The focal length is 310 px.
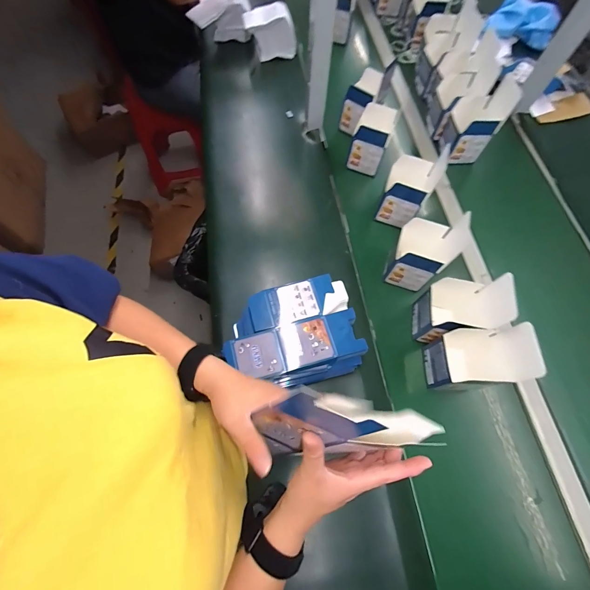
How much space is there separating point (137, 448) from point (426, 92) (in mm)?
1017

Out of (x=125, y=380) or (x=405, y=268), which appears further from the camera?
(x=405, y=268)

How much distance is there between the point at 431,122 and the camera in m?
0.798

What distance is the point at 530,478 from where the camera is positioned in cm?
52.5

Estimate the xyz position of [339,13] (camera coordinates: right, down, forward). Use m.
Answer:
(0.125, -0.783, 0.861)

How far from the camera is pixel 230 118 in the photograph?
0.847m

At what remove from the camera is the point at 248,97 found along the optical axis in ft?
2.911

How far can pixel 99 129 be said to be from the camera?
164.0 centimetres

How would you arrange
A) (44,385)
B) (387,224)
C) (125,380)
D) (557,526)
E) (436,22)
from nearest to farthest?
1. (44,385)
2. (125,380)
3. (557,526)
4. (387,224)
5. (436,22)

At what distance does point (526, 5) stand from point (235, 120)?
0.858 m

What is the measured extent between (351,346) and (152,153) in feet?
5.284

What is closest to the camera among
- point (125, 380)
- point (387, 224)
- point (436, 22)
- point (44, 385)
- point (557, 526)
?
point (44, 385)

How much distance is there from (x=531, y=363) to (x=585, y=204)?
0.542m

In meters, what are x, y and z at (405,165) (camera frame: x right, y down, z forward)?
(0.223, -0.262, 0.627)

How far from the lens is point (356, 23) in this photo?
1015mm

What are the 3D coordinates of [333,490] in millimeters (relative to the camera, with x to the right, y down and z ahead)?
(37, 188, 298)

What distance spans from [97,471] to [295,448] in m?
0.199

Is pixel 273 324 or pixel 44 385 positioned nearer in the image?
pixel 44 385

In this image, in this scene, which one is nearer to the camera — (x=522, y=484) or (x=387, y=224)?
(x=522, y=484)

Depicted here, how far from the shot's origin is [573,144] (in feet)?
2.526

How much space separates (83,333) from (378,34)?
1245 millimetres

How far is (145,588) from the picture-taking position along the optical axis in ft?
0.601

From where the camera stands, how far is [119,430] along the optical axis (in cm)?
21.4
